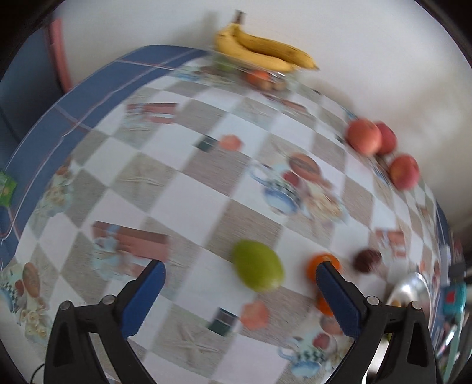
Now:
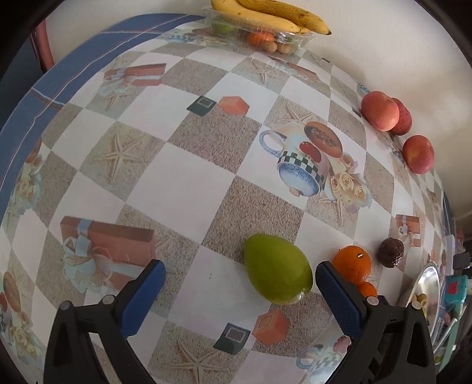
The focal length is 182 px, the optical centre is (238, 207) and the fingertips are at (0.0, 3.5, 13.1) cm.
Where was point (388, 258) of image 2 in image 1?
[363, 265]
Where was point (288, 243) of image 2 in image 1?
[269, 249]
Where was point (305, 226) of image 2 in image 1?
[283, 237]
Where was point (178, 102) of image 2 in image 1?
[187, 139]
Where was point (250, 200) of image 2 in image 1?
[239, 216]
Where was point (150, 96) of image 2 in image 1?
[166, 132]
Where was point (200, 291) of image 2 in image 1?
[200, 281]
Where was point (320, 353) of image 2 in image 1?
[300, 345]
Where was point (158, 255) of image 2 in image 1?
[170, 253]
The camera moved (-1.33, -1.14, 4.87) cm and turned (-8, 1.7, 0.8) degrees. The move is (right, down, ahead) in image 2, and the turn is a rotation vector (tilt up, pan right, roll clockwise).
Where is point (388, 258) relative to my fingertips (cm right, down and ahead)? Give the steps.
In image 1: (363, 265)
Lens distortion: too large to triangulate
Depth by eye ~ 13.8 cm
Right of the camera ~ 15.8 cm
Down from the camera ~ 5.3 cm
From the fingertips = (right, down, depth) - fingertips = (15.8, 5.3, 13.8) - (0.0, 3.5, 13.1) = (15.8, 1.8, 0.7) cm
Between the fingers? no
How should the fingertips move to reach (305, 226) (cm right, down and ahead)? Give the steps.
In image 1: (283, 237)
Lens distortion: small
Without the rotation = (283, 237) rotated by (8, -1.7, -0.8) degrees = (277, 211)
Disparity in x = 277 - 305 = -28 px
Pixels from centre = 277 - 238 = 39 px
Depth = (focal length * move right - pixels from centre * move ahead) / disparity = (182 * (-1.33) - 39 * 4.87) / (-28) = (-242.06 - 189.93) / (-28) = -431.99 / (-28) = 15.4 cm
Right of the camera ~ 5.9 cm
Down from the camera ~ 1.6 cm
From the fingertips = (right, down, depth) - fingertips = (5.9, 1.6, 15.4) - (0.0, 3.5, 13.1) = (5.9, -1.9, 2.3) cm
Between the fingers? no
